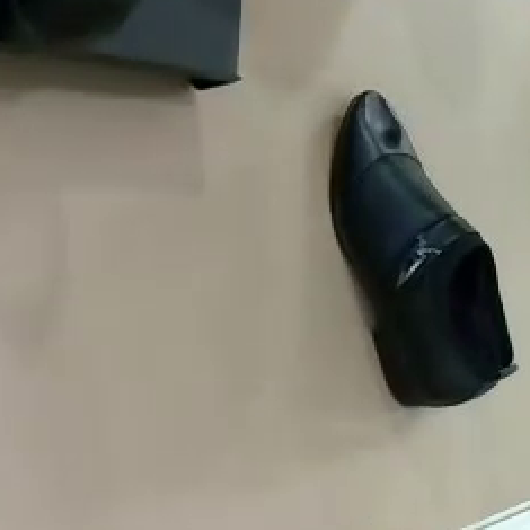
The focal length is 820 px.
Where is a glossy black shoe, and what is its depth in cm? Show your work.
Pixel: (425, 267)
Endpoints: (362, 96), (467, 401)
Size in pixels = √((467 - 362)² + (401 - 96)²) = 323 px
Actual size ≈ 26.8 cm
Distance from the camera = focal length · actual size / size in pixels = 820 · 26.8 / 323 = 68.0 cm
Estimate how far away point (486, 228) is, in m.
0.808
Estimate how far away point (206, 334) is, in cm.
55.7
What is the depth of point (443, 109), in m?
0.791
